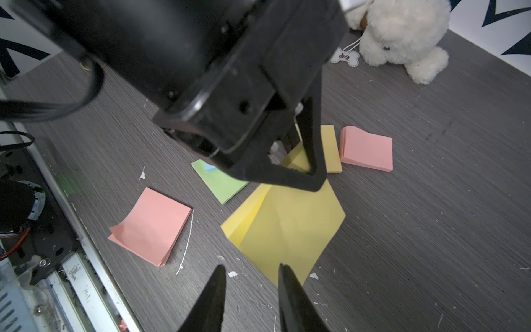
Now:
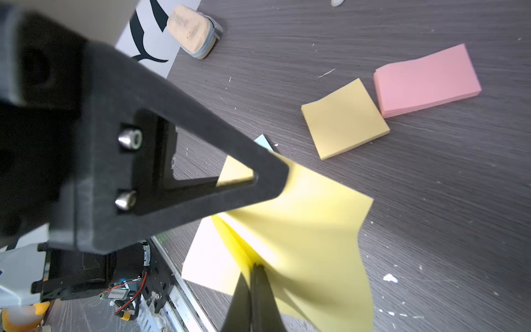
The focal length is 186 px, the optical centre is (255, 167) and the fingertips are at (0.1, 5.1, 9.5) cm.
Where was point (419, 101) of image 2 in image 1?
[363, 160]
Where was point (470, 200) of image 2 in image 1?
[370, 233]
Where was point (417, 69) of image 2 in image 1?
[367, 139]
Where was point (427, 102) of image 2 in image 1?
[366, 163]
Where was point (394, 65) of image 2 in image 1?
[357, 130]
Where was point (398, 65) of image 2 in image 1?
[359, 131]
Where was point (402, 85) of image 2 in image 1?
[358, 145]
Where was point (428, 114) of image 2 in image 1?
[364, 171]
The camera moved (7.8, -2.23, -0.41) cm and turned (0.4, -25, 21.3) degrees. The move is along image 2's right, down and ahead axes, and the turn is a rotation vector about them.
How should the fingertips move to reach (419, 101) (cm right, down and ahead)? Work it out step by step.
In image 1: (363, 160)
Lens distortion: small
With the camera's turn undone = (363, 160) rotated by (-0.4, 25, -21.3) degrees = (501, 80)
Disparity in x = 501 − 419 = 82 px
Pixels from centre = 501 − 255 = 246 px
Depth = (focal length × move right − pixels from centre × move ahead) ÷ disparity = (186 × 7.8 − 246 × (-0.41)) ÷ 82 = (1450.8 − (-100.86)) ÷ 82 = 1551.66 ÷ 82 = 18.9 cm
Right of the camera ≈ 16.8 cm
Down from the camera ≈ -6.3 cm
From the fingertips = (right, down, depth) − fingertips = (16.8, -6.3, 18.9) − (0.1, 5.1, 9.5) = (16.7, -11.4, 9.4) cm
Between the fingers? no
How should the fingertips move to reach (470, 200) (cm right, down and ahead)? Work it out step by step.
In image 1: (370, 233)
Lens distortion: small
With the camera's turn undone = (370, 233) rotated by (-0.4, 25, -21.3) degrees = (571, 179)
Disparity in x = 571 − 470 = 101 px
Pixels from centre = 571 − 255 = 316 px
Depth = (focal length × move right − pixels from centre × move ahead) ÷ disparity = (186 × 7.8 − 316 × (-0.41)) ÷ 101 = (1450.8 − (-129.56)) ÷ 101 = 1580.36 ÷ 101 = 15.6 cm
Right of the camera ≈ 18.1 cm
Down from the camera ≈ 2.6 cm
From the fingertips = (right, down, depth) − fingertips = (18.1, 2.6, 15.6) − (0.1, 5.1, 9.5) = (18.0, -2.5, 6.1) cm
Between the fingers? no
